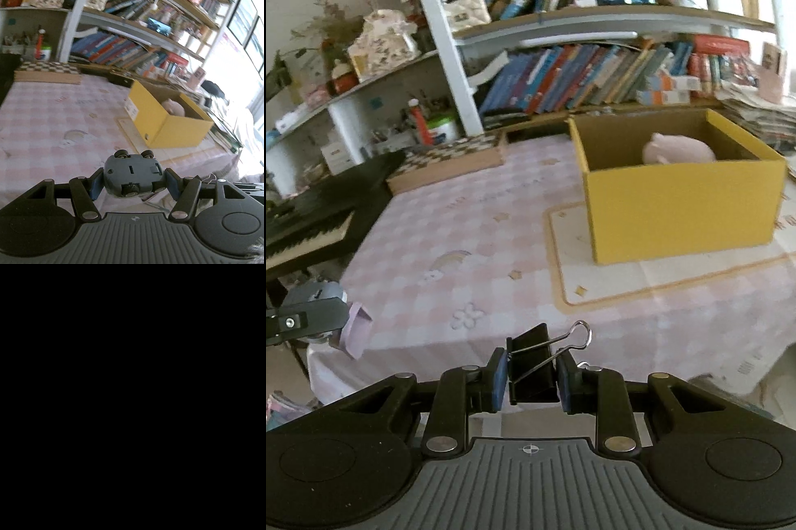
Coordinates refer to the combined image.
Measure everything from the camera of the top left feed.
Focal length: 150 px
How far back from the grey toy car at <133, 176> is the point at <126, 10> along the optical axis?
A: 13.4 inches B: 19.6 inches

B

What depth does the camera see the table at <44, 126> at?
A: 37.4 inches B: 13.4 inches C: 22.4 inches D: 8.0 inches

B

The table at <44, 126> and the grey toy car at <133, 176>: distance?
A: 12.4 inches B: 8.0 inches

A

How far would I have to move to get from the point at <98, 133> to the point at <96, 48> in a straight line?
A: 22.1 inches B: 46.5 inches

A

